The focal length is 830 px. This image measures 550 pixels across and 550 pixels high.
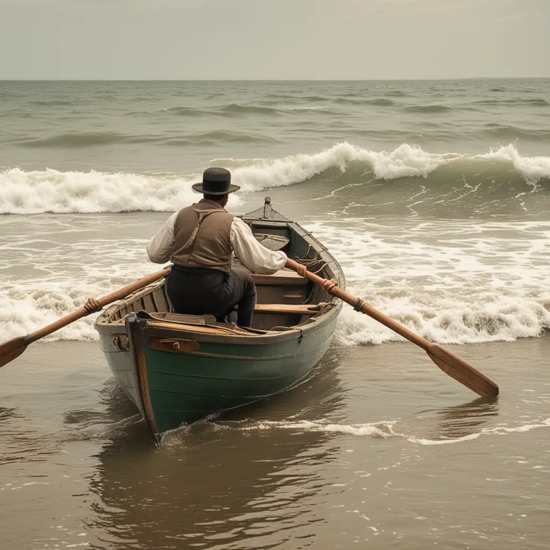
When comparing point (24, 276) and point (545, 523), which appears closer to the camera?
point (545, 523)

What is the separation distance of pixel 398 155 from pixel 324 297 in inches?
536

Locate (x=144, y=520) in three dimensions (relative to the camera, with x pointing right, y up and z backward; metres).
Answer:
(-0.83, -1.56, -5.21)

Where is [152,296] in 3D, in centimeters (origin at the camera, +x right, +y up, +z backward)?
(-117, -21, -784)

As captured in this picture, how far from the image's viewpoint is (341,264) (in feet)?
41.6

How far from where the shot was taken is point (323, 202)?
63.1 feet

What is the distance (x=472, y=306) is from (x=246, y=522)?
18.3 ft

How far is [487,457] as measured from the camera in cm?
629

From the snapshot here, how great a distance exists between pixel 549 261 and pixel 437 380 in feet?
18.6

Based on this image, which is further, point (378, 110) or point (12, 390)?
point (378, 110)

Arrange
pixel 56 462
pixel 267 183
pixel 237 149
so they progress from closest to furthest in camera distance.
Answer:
pixel 56 462, pixel 267 183, pixel 237 149

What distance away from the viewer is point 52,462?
240 inches

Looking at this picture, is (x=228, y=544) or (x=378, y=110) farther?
(x=378, y=110)

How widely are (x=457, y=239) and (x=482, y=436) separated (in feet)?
27.9

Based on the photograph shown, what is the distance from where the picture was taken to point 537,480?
588 centimetres

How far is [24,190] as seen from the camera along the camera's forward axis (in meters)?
18.5

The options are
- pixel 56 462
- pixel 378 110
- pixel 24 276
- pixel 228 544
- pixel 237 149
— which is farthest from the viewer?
pixel 378 110

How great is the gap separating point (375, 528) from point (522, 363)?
13.1ft

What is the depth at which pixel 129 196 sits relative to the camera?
1851 centimetres

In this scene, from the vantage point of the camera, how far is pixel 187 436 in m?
6.63

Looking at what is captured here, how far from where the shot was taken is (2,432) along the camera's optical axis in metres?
6.65

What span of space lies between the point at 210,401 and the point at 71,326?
10.5 ft

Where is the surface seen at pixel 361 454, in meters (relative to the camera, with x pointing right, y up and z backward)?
(0.66, -1.37, -6.32)
